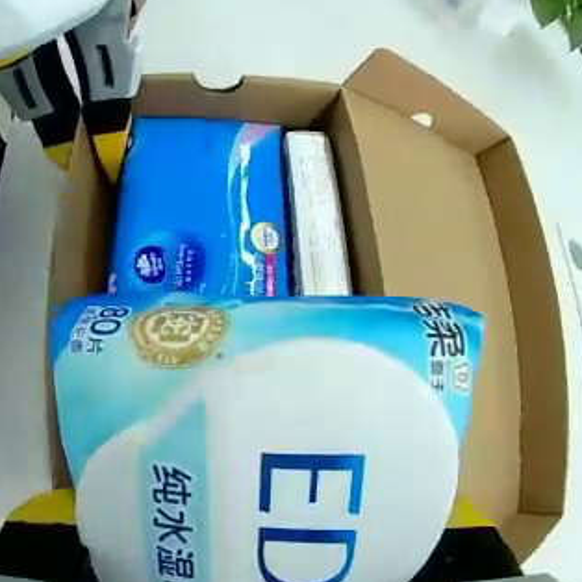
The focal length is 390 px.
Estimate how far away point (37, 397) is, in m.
0.232
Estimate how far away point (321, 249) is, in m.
0.207
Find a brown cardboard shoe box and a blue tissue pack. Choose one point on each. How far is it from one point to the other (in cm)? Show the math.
Brown cardboard shoe box: at (438, 204), depth ≈ 22.2 cm
Blue tissue pack: at (202, 208), depth ≈ 20.8 cm
Difference in the image plane ≈ 14.9 cm
Depth difference = 22.2 - 20.8 = 1.4 cm
Total distance = √(difference in the image plane² + depth difference²) = √(14.9² + 1.4²) = 15.0 cm
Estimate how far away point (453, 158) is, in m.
0.247
